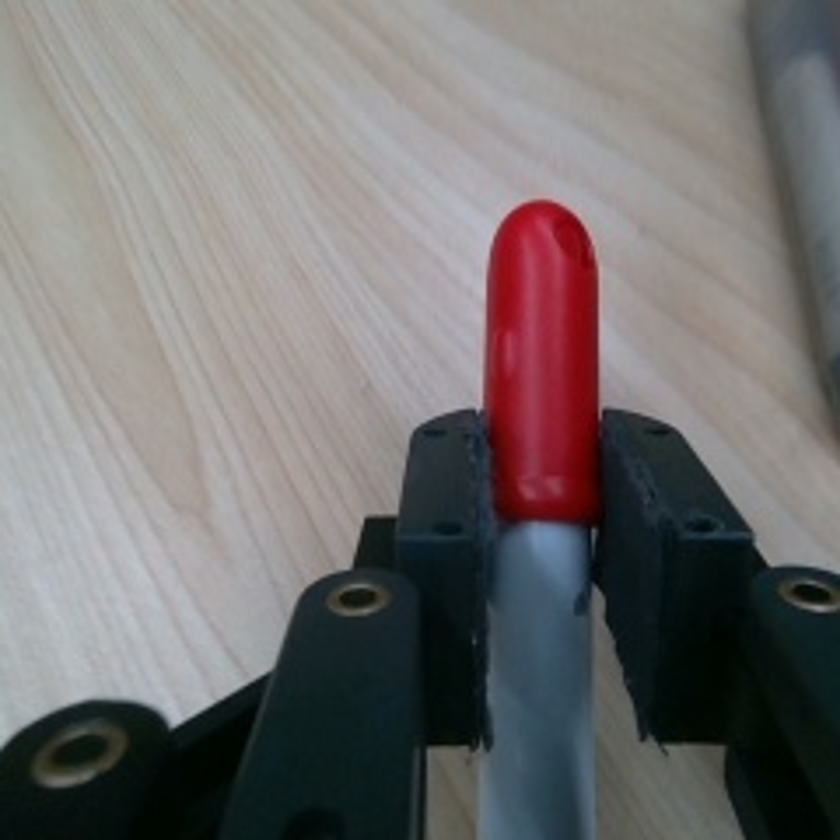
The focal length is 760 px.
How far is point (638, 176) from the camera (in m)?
0.182
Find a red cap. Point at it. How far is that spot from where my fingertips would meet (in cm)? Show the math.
Where the fingertips would meet: pixel (538, 465), depth ≈ 11.2 cm
Red cap: pixel (544, 271), depth ≈ 10.6 cm
Forward = object depth − fingertip depth = 10.6 − 11.2 = -0.6 cm
Right of the fingertips ≈ 0.0 cm
Down from the fingertips ≈ -2.7 cm
Straight-line distance = √(forward² + right² + down²) = √((-0.6)² + 0.0² + (-2.7)²) = 2.8 cm
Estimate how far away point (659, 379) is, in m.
0.155
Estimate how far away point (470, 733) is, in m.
0.077
